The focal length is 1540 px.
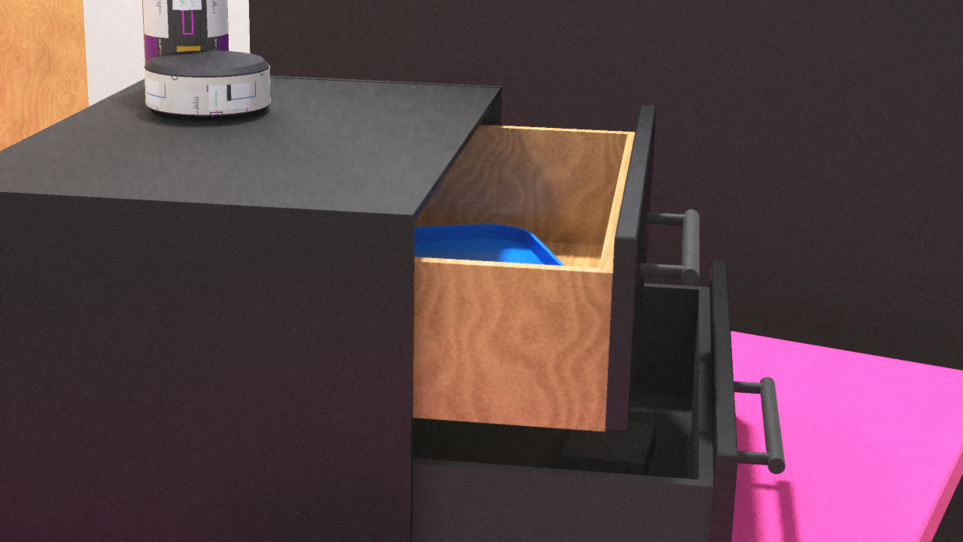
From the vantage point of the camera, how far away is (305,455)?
0.86m

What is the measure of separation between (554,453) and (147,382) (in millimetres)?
343

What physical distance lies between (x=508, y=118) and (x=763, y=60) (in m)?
0.27

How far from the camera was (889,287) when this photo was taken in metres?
1.40

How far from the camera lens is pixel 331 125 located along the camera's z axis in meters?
1.03

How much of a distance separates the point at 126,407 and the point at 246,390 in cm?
7.2

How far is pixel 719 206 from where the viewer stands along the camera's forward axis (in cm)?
144.9

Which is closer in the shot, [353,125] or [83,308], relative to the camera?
[83,308]

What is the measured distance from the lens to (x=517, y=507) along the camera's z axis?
2.830 feet

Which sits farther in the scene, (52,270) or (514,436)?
(514,436)

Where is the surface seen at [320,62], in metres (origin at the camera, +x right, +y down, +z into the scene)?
(-0.168, -0.218, 1.603)

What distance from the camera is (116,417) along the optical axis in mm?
869

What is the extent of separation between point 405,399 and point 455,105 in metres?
0.32

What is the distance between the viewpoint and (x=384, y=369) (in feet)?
2.75

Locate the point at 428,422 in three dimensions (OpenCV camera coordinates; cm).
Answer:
(-4.0, 11.3, 114.6)

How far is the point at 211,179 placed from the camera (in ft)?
2.88

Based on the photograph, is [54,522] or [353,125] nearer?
[54,522]
